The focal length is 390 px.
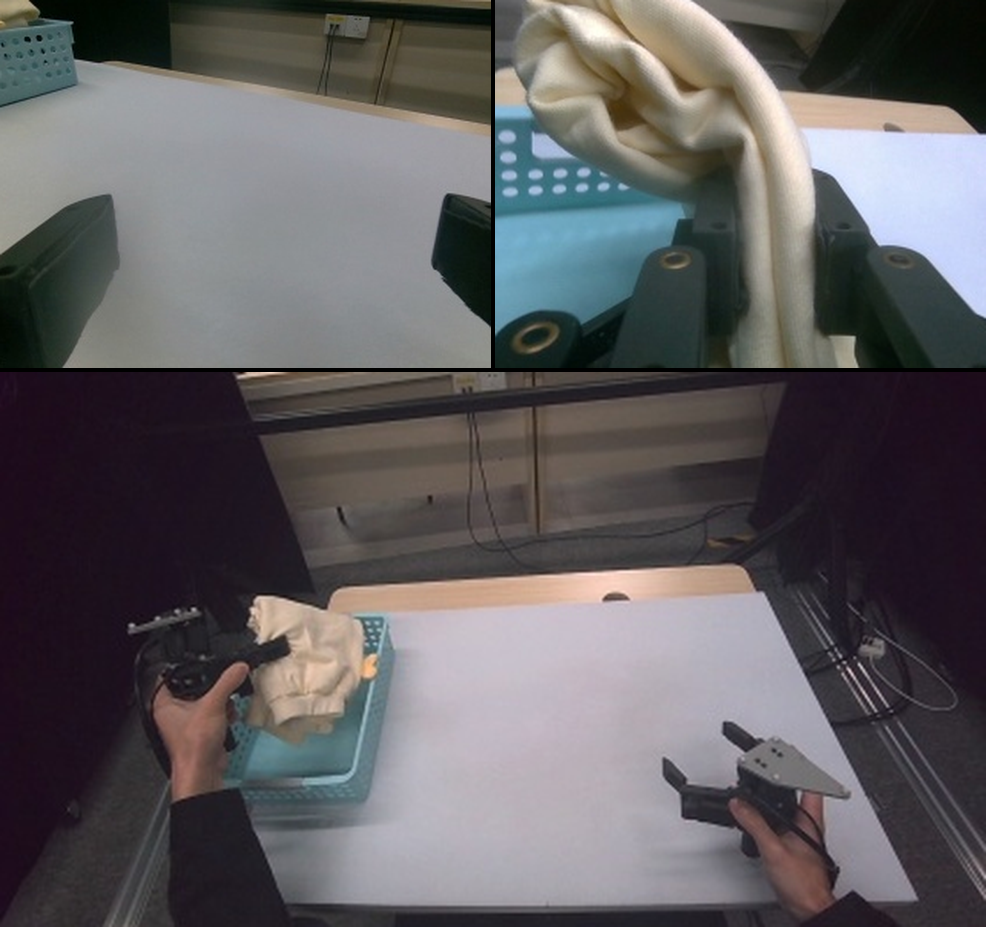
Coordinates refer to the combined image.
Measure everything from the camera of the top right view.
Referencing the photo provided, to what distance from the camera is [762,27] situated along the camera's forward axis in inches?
80.50

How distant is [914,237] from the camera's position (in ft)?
1.380

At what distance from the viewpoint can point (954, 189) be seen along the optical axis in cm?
52.8

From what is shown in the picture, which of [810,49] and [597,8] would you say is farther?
[810,49]

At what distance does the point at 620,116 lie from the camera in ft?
0.311

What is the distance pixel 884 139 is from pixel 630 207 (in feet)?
1.249

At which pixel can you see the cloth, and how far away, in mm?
[707, 132], 87 mm

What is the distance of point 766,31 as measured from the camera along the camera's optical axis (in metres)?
2.033

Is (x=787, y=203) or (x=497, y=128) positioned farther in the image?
(x=497, y=128)

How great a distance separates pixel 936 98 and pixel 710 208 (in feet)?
4.932

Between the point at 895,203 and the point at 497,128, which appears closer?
the point at 497,128

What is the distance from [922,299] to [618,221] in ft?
0.842

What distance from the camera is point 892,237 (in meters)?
0.406

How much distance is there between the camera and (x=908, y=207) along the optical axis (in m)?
0.456

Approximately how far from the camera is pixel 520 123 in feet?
0.707

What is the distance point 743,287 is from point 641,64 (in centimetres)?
5.3

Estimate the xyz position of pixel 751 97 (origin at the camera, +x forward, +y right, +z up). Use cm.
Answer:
(8.7, 0.2, 2.0)

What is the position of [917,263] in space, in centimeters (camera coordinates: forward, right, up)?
(7.0, 3.2, -1.4)
